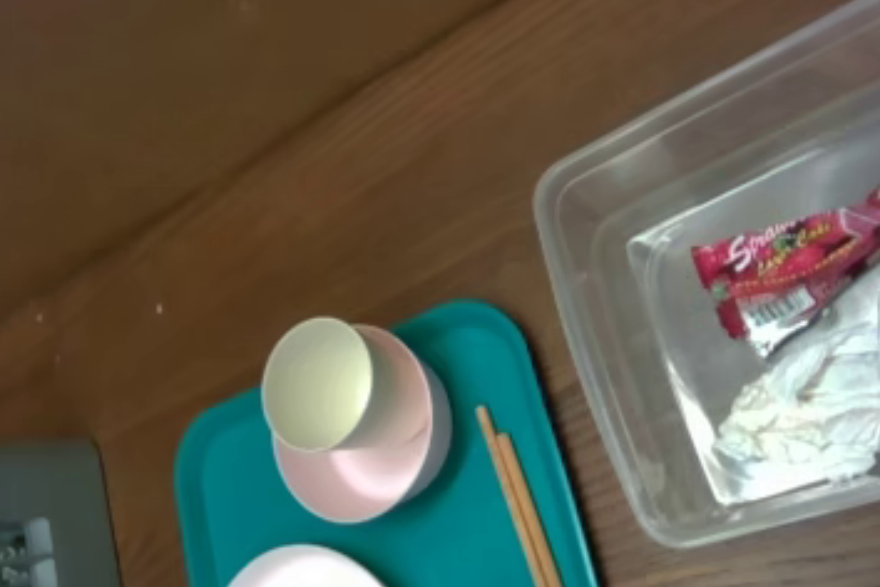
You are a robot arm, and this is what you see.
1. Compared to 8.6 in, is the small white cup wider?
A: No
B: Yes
A
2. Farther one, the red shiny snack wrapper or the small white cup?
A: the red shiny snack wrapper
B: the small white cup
B
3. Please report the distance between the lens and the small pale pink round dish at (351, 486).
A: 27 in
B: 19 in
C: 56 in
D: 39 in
B
